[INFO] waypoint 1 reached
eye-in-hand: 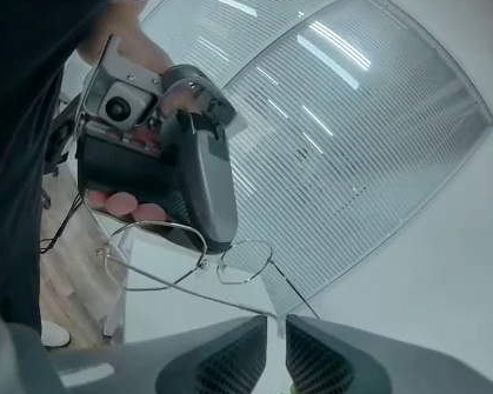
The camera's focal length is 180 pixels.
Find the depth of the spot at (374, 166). about 0.625 meters
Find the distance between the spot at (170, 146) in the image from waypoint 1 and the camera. about 0.148 meters
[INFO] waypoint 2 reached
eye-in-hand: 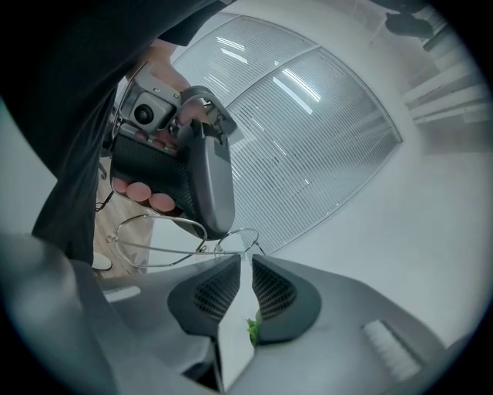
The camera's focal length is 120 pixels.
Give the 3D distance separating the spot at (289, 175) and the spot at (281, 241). about 0.441 meters
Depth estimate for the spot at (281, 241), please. about 0.756 meters
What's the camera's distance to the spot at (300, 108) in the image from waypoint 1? about 0.673 meters
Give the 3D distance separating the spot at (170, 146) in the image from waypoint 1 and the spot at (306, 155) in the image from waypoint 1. about 0.632 meters
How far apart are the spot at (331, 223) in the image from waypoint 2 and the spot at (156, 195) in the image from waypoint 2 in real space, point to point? about 0.855 meters
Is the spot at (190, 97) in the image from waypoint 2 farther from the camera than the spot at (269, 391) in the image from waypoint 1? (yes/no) no
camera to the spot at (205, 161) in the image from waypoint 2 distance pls about 0.101 meters
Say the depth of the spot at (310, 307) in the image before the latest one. about 0.682 meters
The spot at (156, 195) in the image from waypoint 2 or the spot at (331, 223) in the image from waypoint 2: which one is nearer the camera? the spot at (156, 195) in the image from waypoint 2
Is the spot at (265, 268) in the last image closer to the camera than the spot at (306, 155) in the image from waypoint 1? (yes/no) yes
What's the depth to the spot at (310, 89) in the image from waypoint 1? about 0.654 meters
